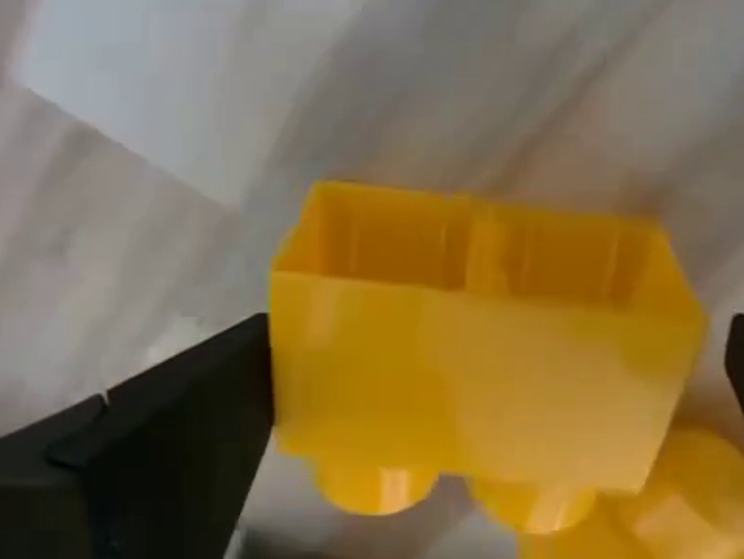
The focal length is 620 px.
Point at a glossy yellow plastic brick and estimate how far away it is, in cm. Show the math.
Location: (489, 325)
Edge pixels: (272, 338), (681, 385)
Size in the image = sqrt((681 - 272)^2 + (385 - 338)^2) = 412 px
Actual size ≈ 6.0 cm
Distance from the camera = focal length * actual size / size in the image = 620 * 6.0 / 412 = 9.0 cm
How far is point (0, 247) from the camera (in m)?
0.120
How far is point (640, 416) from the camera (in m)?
0.092
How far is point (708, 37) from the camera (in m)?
0.094
